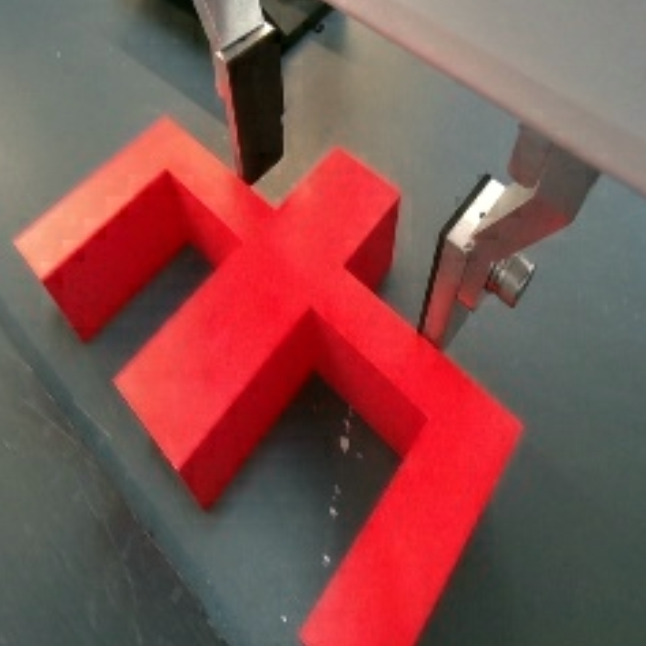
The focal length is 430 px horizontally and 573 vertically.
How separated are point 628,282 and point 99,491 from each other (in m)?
0.199

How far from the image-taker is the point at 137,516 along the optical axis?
0.441ft

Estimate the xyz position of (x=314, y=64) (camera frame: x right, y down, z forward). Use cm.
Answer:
(-0.5, -10.9, 23.7)

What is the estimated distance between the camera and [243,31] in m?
0.155

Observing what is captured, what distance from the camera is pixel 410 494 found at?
106 millimetres

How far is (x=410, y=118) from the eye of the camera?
215 mm

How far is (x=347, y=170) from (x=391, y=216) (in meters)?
0.021

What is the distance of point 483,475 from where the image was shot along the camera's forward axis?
0.353 feet

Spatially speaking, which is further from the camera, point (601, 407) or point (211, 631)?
point (601, 407)

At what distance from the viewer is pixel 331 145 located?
20.7cm

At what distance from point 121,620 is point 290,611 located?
0.045m

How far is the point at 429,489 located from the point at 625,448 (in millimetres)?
81

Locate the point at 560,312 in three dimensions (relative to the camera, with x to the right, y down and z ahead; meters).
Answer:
(0.091, -0.003, 0.164)

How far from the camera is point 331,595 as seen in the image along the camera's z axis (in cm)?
9.7

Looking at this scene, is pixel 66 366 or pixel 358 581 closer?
pixel 358 581

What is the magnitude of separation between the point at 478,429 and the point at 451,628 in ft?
0.146

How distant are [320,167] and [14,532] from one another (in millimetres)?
125

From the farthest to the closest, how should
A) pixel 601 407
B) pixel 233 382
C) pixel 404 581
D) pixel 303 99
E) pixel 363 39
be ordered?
1. pixel 363 39
2. pixel 303 99
3. pixel 601 407
4. pixel 233 382
5. pixel 404 581

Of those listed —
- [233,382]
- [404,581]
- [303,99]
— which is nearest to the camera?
[404,581]

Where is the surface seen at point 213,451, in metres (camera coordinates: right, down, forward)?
(-0.031, 0.028, 0.121)

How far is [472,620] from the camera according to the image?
0.395ft

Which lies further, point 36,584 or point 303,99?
point 303,99

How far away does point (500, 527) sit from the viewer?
0.429 ft
